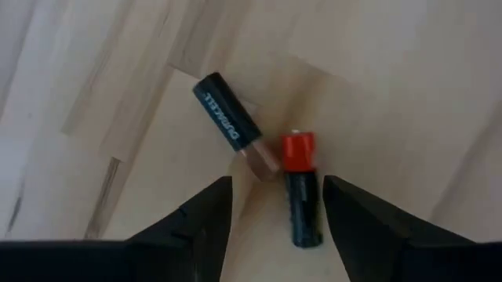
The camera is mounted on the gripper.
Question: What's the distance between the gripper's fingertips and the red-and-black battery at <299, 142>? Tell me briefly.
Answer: About 23 mm.

